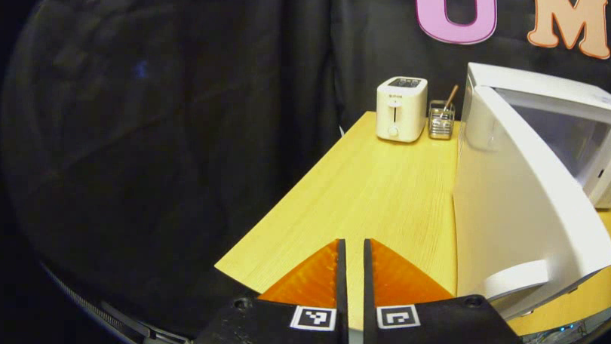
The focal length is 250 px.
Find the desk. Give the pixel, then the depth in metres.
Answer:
[361,193], 0.472 metres

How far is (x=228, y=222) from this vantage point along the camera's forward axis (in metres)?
0.627

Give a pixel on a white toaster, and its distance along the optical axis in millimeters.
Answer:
(402, 109), 552 millimeters

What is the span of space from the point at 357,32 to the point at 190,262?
3.177 feet

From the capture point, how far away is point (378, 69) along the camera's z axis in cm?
75.4

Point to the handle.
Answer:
(517, 280)

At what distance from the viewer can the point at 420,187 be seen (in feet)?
1.489

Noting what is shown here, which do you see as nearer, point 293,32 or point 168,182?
point 168,182

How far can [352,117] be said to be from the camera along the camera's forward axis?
36.56 inches

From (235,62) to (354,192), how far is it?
17.32 inches

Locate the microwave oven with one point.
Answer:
[596, 136]

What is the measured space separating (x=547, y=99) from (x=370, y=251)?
0.381m

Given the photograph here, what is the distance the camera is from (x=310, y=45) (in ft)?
2.358

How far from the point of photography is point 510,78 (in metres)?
0.292

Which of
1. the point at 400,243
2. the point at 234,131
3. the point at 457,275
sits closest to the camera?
the point at 457,275

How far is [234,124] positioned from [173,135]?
168 millimetres

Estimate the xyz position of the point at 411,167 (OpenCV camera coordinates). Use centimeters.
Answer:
(24.3, -0.6, 51.8)

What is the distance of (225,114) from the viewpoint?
0.542 metres

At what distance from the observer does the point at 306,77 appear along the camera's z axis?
30.09 inches

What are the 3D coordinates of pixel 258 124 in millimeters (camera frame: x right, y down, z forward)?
(-130, -139, 631)

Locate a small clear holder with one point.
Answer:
(440, 119)

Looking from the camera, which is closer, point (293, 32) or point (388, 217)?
point (388, 217)
